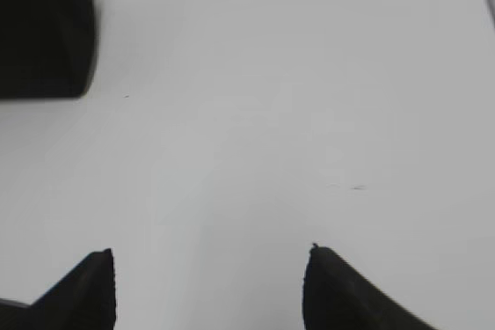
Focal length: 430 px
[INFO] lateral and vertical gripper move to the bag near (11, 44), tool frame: left 0.174 m and up 0.035 m
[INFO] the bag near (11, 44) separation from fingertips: 0.365 m
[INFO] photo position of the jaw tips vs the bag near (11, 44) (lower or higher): lower
